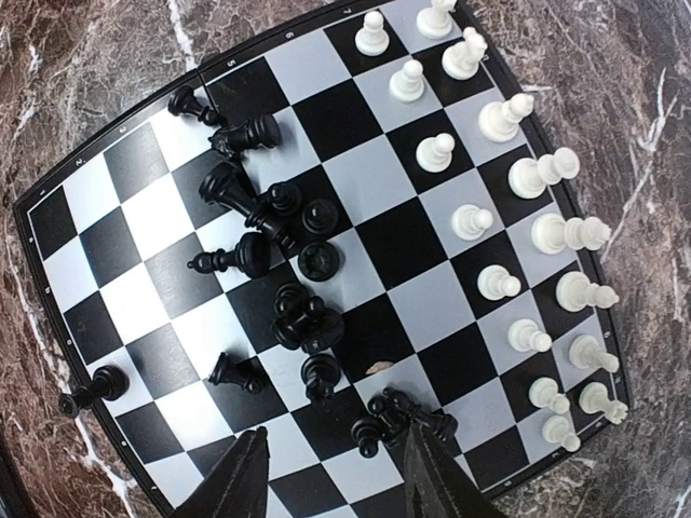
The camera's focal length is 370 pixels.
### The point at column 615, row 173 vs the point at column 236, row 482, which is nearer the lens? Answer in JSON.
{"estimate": "point at column 236, row 482"}

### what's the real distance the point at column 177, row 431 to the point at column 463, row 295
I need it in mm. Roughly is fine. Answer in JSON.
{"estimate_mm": 156}

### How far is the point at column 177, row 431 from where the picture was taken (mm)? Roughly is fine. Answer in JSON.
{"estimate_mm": 163}

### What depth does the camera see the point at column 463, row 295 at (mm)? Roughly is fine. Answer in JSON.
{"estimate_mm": 160}

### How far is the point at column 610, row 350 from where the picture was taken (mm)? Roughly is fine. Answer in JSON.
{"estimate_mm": 160}

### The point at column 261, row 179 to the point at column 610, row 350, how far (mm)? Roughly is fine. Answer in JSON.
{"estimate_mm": 202}

